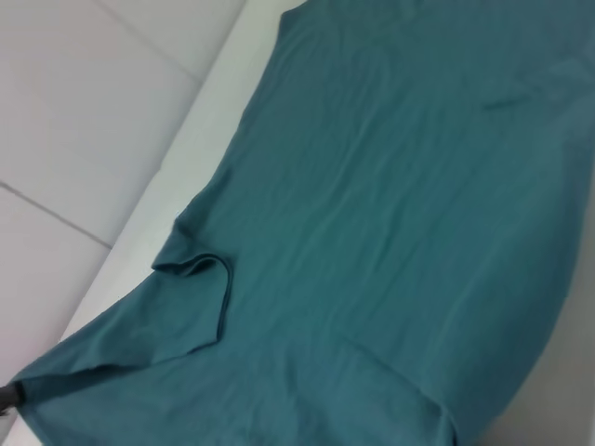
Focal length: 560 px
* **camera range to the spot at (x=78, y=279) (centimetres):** 95.3
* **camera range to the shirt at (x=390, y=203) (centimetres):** 40.3
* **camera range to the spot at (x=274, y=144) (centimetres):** 62.8
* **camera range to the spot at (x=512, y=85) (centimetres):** 37.0
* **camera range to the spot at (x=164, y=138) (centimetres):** 107.5
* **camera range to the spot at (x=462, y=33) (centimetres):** 44.7
